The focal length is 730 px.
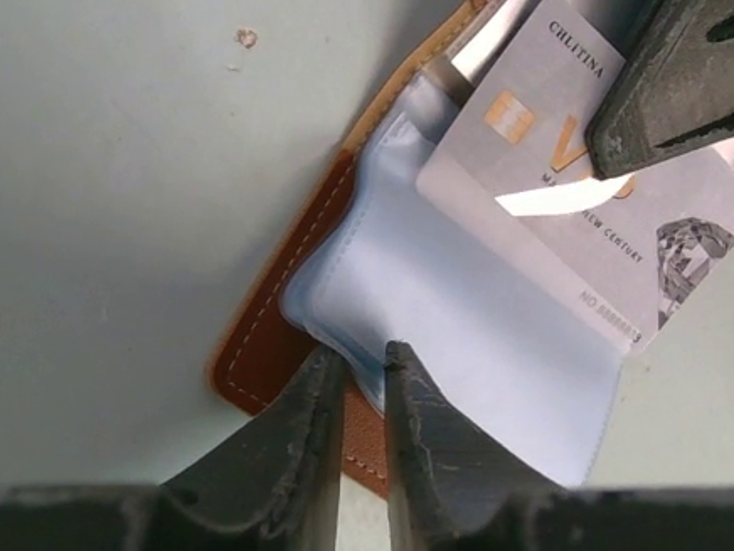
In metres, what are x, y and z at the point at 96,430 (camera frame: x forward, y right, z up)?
(0.129, -0.048, -0.028)

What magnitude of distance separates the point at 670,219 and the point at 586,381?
4.6cm

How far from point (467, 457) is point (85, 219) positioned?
80 millimetres

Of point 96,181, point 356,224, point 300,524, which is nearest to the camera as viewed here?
point 300,524

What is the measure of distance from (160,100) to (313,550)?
0.092 metres

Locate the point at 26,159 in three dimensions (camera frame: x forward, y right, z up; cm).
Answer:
(12.1, -5.7, 2.0)

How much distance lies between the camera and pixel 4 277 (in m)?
0.120

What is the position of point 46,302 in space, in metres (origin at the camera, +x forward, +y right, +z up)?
(0.124, -0.055, -0.005)

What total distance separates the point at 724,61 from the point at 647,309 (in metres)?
0.063

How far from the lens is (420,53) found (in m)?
0.164

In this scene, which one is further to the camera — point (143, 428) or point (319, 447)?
point (143, 428)

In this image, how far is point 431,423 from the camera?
0.099 meters

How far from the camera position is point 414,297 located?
0.158 metres

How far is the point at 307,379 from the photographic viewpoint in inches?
4.73

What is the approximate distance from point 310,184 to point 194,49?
3.5 cm

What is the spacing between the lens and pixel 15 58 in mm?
120

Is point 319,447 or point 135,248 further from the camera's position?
point 135,248

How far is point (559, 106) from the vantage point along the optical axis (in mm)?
166

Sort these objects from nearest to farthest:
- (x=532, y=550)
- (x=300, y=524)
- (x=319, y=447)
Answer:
(x=532, y=550) < (x=300, y=524) < (x=319, y=447)

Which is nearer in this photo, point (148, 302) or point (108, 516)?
point (108, 516)

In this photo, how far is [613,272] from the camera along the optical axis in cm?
18.0

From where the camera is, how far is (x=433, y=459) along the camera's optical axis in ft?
0.283
